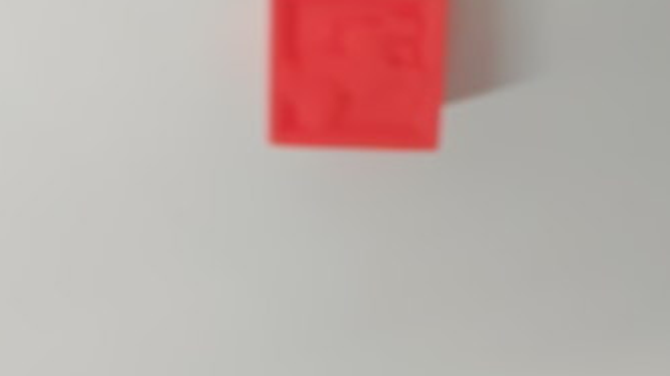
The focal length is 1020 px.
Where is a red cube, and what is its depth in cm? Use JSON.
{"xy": [359, 23], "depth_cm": 30.9}
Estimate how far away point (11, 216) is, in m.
0.377
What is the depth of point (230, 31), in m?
0.357
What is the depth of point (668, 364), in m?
0.395
